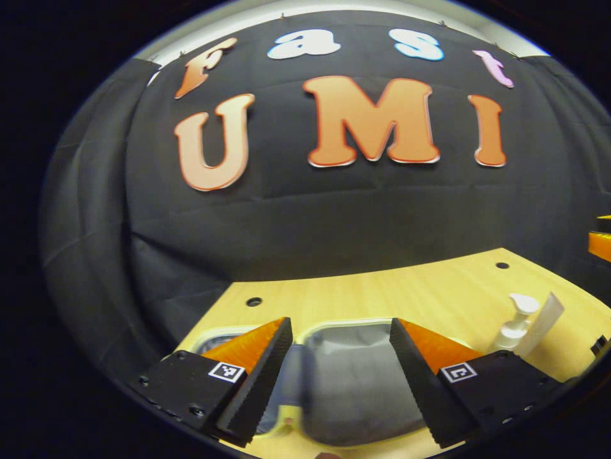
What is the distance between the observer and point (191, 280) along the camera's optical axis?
28.81 inches

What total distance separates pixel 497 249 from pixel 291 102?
97.1 cm

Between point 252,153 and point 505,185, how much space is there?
0.872 metres

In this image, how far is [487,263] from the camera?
50.1 centimetres

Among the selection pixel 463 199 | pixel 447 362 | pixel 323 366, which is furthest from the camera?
pixel 463 199

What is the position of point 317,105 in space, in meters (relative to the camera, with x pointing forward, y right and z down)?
(0.466, 0.016, -0.386)

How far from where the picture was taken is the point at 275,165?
1.833ft

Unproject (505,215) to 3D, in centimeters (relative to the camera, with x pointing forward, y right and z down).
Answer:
(48.6, 73.4, -6.7)

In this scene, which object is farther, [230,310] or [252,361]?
[230,310]

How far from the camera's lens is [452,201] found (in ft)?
1.686

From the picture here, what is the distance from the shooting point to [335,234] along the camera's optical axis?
0.619 metres

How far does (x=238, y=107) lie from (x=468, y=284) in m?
0.925

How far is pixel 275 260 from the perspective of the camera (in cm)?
69.0

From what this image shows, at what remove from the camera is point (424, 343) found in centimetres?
8.5

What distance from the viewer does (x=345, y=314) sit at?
479 millimetres

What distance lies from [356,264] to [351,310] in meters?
0.207

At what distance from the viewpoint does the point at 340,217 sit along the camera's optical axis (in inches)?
23.40

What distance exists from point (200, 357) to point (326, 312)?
48.2 cm

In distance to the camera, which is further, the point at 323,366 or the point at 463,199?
the point at 463,199

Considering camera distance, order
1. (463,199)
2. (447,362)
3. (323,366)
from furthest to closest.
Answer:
(463,199)
(323,366)
(447,362)

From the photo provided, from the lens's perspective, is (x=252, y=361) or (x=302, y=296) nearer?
(x=252, y=361)

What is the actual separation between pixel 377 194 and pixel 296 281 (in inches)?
17.03

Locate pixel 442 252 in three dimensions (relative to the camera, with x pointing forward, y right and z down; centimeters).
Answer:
(59.8, 47.7, 9.3)
